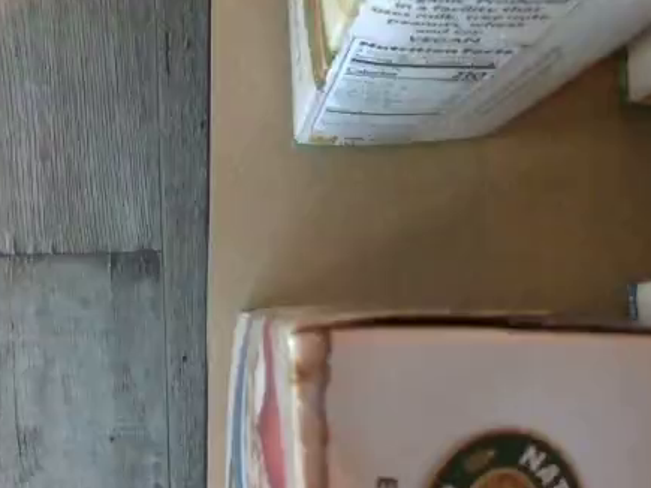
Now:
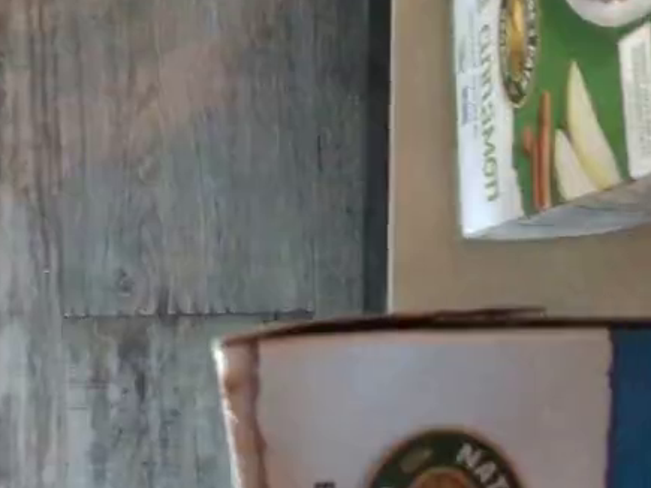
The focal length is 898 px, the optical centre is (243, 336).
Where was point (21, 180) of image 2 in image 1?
out of view
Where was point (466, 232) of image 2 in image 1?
[296, 135]
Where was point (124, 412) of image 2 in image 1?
out of view
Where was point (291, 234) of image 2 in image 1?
[132, 155]
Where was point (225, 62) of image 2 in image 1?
out of view
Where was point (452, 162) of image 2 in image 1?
[285, 42]
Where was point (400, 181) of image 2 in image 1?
[217, 69]
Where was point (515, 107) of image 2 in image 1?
out of view
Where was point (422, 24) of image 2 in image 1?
out of view
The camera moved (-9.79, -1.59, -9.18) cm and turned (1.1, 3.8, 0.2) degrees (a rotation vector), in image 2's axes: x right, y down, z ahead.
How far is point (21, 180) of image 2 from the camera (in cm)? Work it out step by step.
Match in image 1: out of view, so can't triangulate
Depth by eye ~ 47.0 cm
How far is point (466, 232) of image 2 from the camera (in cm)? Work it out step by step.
Match in image 1: (296, 135)
Lens distortion: small
With the camera's turn undone = (296, 135) rotated by (-1.1, -3.8, -0.2) degrees = (236, 153)
Parallax in x = 236 - 466 = -230 px
Pixels from centre = 236 - 243 = -7 px
Depth = (focal length * move right - pixels from centre * move ahead) / parallax = (898 * (-9.79) - (-7) * (-9.18)) / (-230) = (-8791.42 - 64.26) / (-230) = -8855.68 / (-230) = 38.5 cm
